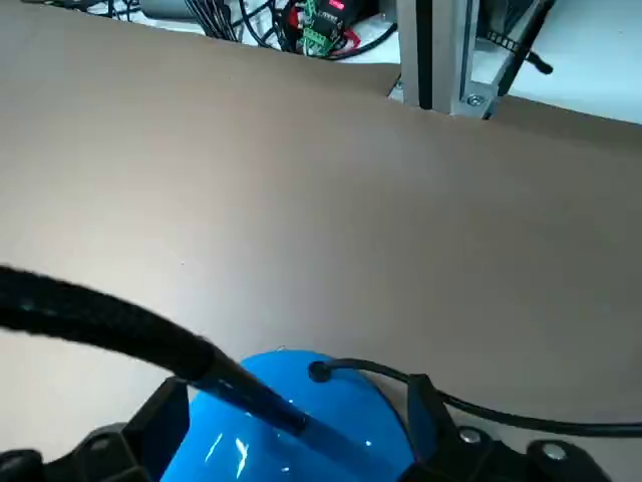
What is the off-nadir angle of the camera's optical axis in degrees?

32

